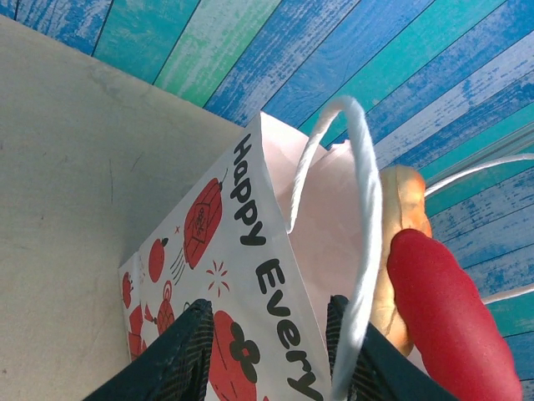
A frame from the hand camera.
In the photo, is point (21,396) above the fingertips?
no
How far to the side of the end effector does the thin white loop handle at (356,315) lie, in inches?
0.8 right
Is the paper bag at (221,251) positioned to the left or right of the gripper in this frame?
left
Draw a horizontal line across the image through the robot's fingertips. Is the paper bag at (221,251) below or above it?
above
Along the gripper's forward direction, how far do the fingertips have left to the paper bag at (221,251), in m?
0.082
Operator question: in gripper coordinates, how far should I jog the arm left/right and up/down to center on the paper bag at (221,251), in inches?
1.1 left, then 1.4 down
